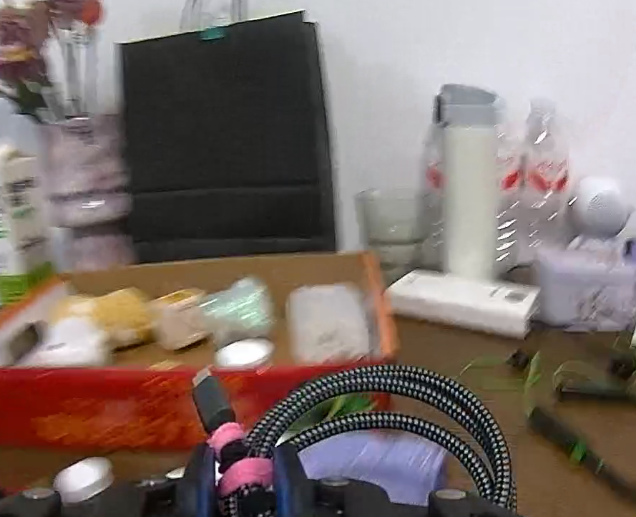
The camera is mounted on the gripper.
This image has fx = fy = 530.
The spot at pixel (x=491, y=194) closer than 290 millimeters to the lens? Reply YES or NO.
NO
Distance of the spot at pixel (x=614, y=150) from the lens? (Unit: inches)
25
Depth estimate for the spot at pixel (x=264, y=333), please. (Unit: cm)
48
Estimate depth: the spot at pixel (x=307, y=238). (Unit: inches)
25
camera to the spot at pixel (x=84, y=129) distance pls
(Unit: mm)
637
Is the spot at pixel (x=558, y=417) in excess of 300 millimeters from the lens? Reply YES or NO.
YES
